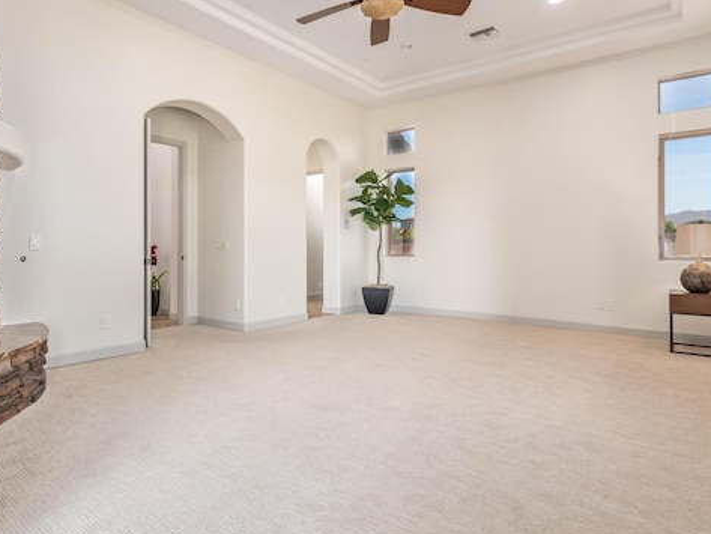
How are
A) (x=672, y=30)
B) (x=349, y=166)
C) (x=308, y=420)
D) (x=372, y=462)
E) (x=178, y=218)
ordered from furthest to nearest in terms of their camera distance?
(x=349, y=166), (x=178, y=218), (x=672, y=30), (x=308, y=420), (x=372, y=462)

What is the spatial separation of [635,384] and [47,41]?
5629 millimetres

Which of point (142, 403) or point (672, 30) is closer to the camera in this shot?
point (142, 403)

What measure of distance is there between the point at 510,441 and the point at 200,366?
8.79 ft

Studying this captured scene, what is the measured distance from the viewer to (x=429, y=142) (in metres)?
7.59

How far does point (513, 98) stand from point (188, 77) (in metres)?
4.44

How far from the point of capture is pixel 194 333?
19.0 feet

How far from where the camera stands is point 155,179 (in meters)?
7.50

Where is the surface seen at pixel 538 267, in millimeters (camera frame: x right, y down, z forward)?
(2458, -12, 6712)

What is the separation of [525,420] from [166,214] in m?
6.36

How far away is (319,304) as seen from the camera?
8.81 meters

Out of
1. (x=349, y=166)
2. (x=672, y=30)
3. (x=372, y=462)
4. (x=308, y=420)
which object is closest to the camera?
(x=372, y=462)

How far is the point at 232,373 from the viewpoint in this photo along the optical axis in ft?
13.1

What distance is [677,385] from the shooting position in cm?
394

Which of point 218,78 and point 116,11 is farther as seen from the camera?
point 218,78

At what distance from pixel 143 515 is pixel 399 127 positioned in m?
7.04

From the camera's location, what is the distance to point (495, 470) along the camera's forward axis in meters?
2.38

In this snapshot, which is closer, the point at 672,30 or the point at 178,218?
the point at 672,30

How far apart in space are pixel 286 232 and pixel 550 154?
12.2 ft

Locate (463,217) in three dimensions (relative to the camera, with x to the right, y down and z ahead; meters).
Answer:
(1.60, -0.75, 7.29)

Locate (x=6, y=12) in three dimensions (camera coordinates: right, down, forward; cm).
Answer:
(-286, -208, 360)

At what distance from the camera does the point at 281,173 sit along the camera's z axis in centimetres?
643

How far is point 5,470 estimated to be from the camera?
2153 millimetres
